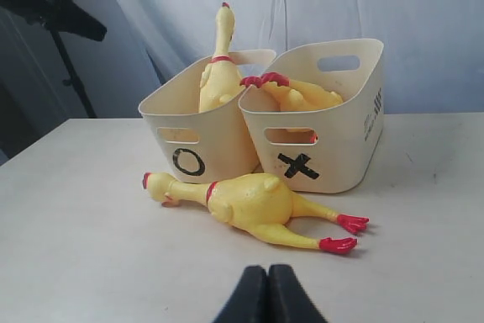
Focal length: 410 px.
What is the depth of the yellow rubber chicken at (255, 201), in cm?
57.0
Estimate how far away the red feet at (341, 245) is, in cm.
50.1
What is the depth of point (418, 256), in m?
0.480
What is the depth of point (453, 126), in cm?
67.6
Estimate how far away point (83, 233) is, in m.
0.682
